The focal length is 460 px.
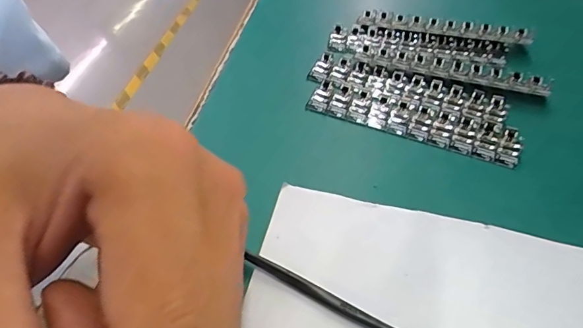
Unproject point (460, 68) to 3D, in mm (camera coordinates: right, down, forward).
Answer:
(99, -56, 270)

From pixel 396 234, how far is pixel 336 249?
31mm

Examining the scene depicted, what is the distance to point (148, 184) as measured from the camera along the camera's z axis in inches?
3.98

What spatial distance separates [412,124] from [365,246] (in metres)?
0.072

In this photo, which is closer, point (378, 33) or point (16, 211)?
point (16, 211)

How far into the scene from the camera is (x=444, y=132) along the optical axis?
236mm

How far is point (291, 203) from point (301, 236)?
0.065ft

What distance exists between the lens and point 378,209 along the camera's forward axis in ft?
0.656

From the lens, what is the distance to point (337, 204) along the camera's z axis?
205 mm

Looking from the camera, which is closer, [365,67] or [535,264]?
[535,264]

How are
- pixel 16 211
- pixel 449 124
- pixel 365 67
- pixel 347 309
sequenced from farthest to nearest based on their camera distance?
pixel 365 67 → pixel 449 124 → pixel 347 309 → pixel 16 211

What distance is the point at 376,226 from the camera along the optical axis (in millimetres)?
205

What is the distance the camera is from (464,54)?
28.6cm

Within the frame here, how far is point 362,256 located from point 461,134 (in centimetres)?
8.1

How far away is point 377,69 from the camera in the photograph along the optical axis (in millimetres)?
269

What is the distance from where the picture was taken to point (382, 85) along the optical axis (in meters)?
0.265

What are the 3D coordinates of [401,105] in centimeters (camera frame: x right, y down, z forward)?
(5.9, -3.1, 24.8)

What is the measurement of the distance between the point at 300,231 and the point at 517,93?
14.5cm

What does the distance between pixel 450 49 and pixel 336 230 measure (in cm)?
15.1

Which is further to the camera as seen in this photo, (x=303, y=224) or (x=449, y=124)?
(x=449, y=124)

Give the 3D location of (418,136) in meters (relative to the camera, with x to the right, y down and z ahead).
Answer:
(0.066, -0.015, 0.238)

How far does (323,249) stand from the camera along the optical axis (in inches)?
8.66

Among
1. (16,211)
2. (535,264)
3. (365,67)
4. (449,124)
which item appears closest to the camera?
(16,211)
